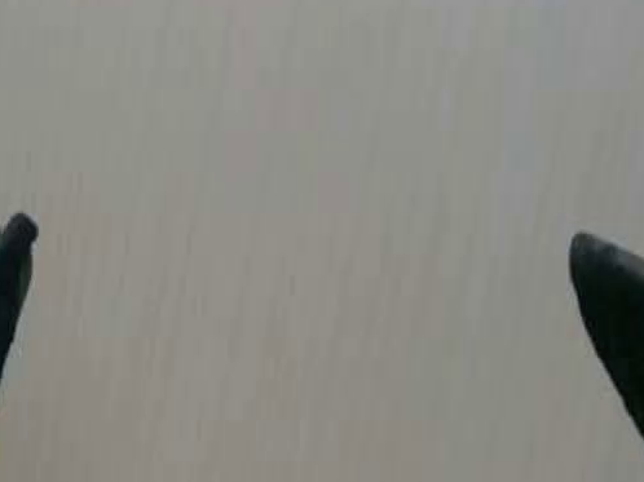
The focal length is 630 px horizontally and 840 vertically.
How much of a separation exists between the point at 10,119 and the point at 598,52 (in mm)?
829

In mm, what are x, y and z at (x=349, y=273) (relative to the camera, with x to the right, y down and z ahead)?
(35, 33, 854)

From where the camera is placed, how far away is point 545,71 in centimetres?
81.2

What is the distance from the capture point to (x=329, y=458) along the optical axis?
0.859 meters

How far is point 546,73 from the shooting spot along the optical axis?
811 millimetres

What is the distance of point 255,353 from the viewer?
878 millimetres

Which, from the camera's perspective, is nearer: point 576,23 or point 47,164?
point 576,23

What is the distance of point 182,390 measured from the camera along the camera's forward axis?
89.8 centimetres

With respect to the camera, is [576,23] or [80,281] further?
[80,281]

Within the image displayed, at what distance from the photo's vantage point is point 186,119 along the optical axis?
0.894m

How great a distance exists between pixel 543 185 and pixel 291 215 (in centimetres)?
32.1

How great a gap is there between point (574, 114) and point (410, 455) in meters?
0.381

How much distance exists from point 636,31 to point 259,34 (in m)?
0.468

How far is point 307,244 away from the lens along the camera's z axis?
865 millimetres

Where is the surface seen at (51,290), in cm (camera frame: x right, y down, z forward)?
(-41.7, 5.7, 93.6)

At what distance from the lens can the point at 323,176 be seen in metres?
0.860

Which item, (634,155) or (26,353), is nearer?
(634,155)

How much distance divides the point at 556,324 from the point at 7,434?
2.675 ft

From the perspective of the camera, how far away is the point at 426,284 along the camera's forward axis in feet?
2.746

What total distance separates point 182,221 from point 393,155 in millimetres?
304

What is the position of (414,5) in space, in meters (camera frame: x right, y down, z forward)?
(0.117, -0.227, 0.838)
